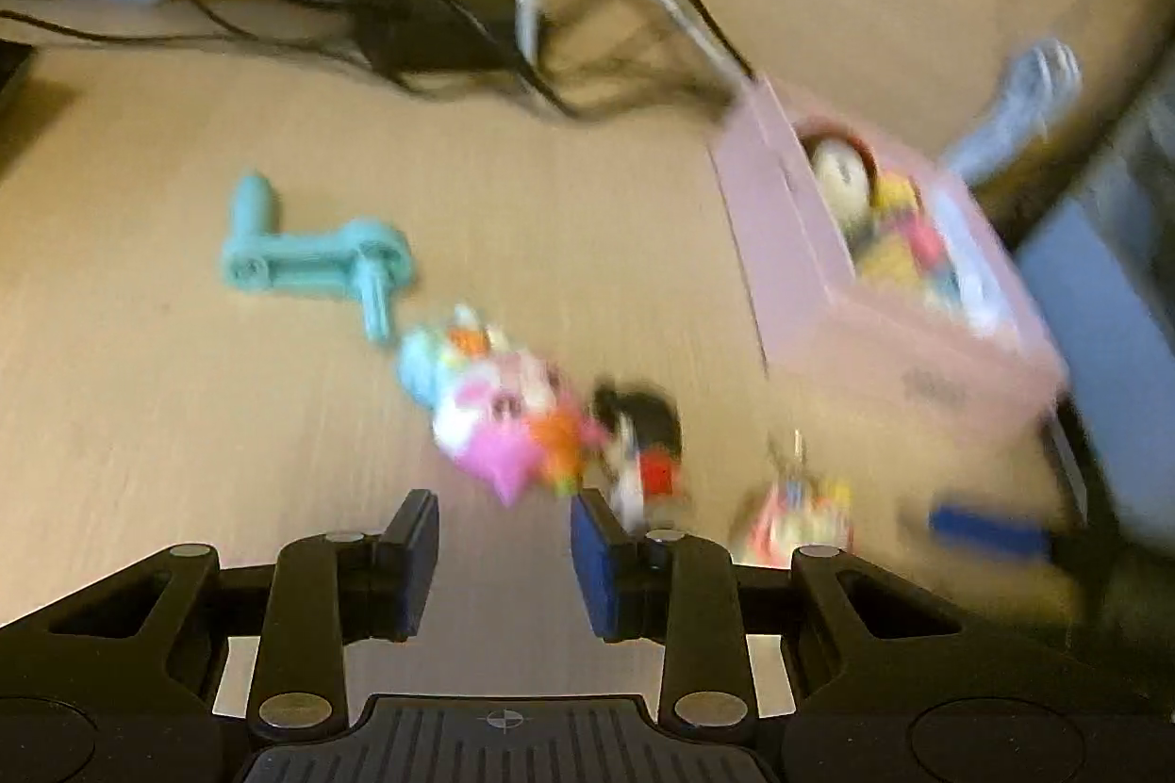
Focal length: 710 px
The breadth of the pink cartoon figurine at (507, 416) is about 1.8 in.
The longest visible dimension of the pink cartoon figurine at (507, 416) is 2.8 in.
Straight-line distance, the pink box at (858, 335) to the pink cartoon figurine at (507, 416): 7.2 in.
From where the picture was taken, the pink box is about 11.6 in away.
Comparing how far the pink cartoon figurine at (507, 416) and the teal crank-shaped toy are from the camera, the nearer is the pink cartoon figurine.
